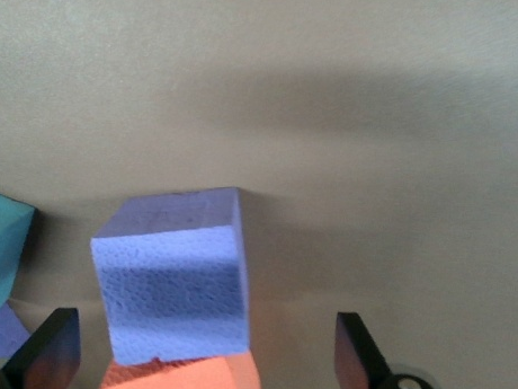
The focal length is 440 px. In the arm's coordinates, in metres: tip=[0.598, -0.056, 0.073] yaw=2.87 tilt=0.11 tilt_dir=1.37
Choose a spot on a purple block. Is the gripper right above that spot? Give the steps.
Purple block: at (168, 255)
Spot straight below the gripper: (210, 307)
Gap right in the image: about -0.017 m
Gap up in the image: about 0.023 m
Image right, in the arm's axes = (cos(yaw), sin(yaw)) = (cos(2.87), sin(2.87)) = (-0.963, 0.268)
Image up, in the arm's axes = (-sin(yaw), cos(yaw)) = (-0.268, -0.963)
Move = gap right * image right + gap up * image up = -0.017 * (-0.963, 0.268) + 0.023 * (-0.268, -0.963) = (0.010, -0.027) m
New position = tip + move = (0.598, -0.056) + (0.010, -0.027) = (0.608, -0.083) m
Distance to move = sqrt(0.010^2 + (-0.027)^2) = 0.029 m
Lined up (within 0.02 m)? 0.029 >= 0.02, so no
